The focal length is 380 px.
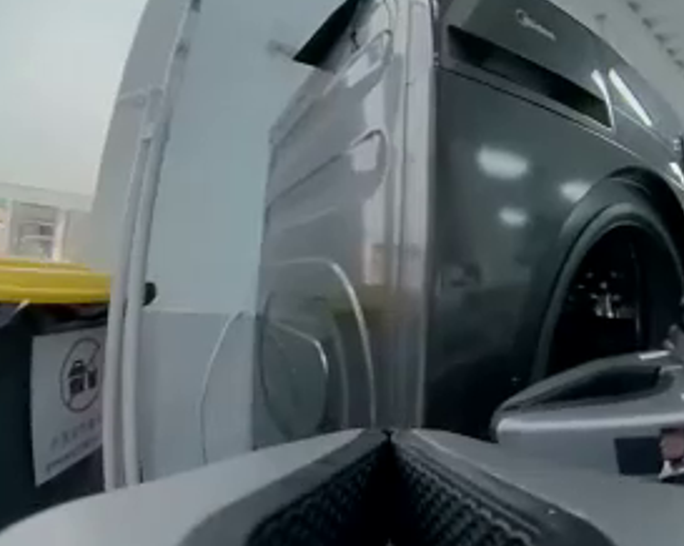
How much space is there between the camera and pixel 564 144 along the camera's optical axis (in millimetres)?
249

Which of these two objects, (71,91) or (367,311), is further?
(71,91)

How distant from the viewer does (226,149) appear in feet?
2.764

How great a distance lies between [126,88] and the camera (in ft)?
2.455

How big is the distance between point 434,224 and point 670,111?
18.15 inches

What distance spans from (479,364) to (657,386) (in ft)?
0.345

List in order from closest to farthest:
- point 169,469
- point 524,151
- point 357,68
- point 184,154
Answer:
point 524,151
point 357,68
point 169,469
point 184,154

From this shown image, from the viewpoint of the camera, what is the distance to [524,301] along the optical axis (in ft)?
0.779

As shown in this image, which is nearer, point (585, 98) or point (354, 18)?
point (585, 98)

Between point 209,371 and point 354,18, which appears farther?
point 209,371

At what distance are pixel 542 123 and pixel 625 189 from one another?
5.71 inches

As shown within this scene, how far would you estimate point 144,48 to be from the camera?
0.759 m

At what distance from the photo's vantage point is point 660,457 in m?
0.115

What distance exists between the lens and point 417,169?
0.222 m

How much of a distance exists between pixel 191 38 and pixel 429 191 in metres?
0.438

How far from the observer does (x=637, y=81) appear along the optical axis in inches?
12.61

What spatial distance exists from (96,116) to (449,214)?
1110mm

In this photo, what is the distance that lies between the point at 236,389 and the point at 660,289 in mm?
673

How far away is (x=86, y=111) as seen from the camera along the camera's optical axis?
3.013ft

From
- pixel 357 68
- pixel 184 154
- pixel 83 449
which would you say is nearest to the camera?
pixel 357 68

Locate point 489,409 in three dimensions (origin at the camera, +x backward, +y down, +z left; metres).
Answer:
(-0.227, 0.090, -0.094)

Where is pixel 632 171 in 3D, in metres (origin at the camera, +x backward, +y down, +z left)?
(-0.295, -0.098, -0.281)

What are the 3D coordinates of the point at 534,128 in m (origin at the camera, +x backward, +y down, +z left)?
(-0.237, -0.104, -0.137)
